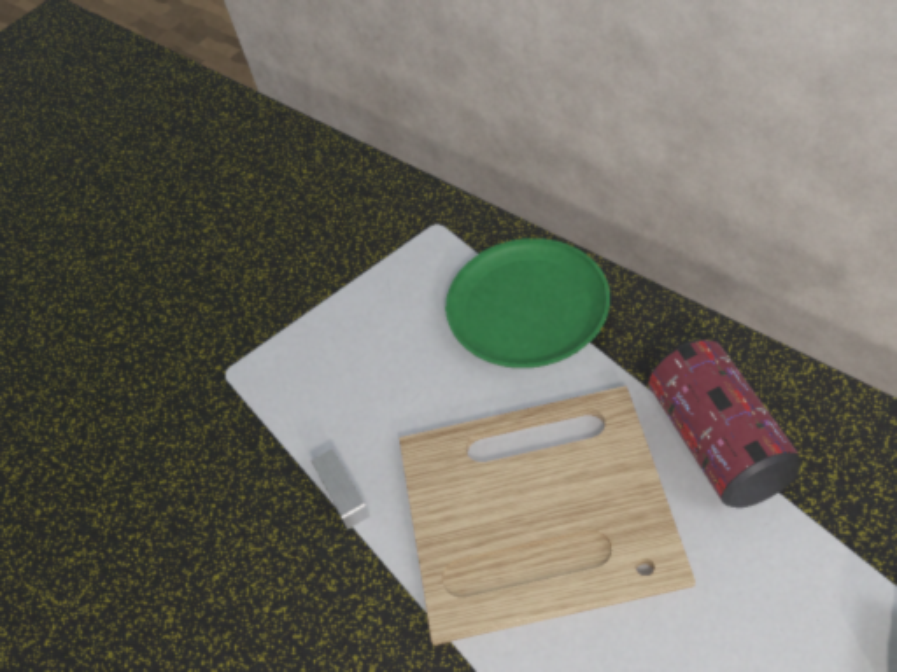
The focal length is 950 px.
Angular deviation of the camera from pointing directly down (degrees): 38 degrees
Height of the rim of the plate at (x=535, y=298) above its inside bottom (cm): 1.1 cm
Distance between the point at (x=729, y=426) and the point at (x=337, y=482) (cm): 31.1 cm
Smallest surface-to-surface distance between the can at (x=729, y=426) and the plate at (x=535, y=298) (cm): 7.2 cm
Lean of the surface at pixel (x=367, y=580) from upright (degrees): 90 degrees
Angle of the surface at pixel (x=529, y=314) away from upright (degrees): 90 degrees
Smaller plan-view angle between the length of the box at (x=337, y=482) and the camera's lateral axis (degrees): 61 degrees
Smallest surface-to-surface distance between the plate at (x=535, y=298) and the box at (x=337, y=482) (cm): 14.8 cm
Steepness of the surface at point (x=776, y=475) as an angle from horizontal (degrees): 90 degrees
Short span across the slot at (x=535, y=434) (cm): 2.9 cm
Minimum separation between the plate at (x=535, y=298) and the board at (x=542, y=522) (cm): 3.7 cm
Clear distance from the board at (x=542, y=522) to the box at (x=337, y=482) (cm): 3.4 cm
